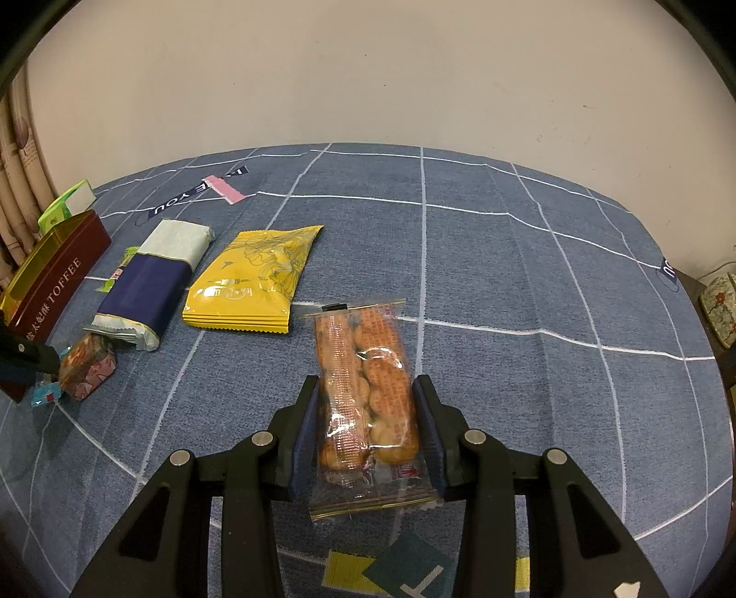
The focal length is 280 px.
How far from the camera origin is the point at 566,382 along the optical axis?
0.124 meters

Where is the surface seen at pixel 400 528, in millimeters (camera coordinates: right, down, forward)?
(13, 84, 88)

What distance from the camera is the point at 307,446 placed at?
0.266 ft

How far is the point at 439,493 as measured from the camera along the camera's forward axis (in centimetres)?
6.5

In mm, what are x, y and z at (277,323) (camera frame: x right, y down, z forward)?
(-46, 5, 140)

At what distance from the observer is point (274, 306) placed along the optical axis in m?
0.142

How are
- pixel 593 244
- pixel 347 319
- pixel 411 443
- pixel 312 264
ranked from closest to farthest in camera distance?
1. pixel 411 443
2. pixel 347 319
3. pixel 312 264
4. pixel 593 244

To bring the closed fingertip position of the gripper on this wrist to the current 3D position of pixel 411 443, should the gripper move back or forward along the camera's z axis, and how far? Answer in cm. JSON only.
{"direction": "back", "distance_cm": 3.7}

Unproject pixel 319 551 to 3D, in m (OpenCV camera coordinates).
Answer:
(-0.018, 0.093, 0.081)

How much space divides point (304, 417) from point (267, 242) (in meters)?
0.132

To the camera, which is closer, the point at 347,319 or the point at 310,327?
the point at 347,319

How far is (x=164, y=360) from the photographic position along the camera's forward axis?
0.136 meters

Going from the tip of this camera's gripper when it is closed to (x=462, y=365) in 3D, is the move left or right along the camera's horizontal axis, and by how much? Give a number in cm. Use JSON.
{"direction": "right", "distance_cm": 4.6}

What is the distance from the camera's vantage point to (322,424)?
98 millimetres

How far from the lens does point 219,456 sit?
70mm

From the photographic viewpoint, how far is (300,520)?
9.0 centimetres

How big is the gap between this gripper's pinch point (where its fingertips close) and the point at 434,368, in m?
0.034

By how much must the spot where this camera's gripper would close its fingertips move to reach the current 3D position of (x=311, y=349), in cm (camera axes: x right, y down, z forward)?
(-2.9, -1.8, 1.3)

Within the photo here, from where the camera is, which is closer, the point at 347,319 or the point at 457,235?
the point at 347,319

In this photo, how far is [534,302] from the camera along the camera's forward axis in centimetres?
15.9

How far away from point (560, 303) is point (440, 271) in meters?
0.088

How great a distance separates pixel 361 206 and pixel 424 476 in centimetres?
20.4

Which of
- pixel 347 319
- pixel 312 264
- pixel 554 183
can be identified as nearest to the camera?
pixel 347 319

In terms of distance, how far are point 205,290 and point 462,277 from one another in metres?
0.158

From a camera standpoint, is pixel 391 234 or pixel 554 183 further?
pixel 554 183

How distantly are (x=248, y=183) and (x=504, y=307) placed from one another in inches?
11.09

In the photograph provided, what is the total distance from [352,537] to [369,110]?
41.7 centimetres
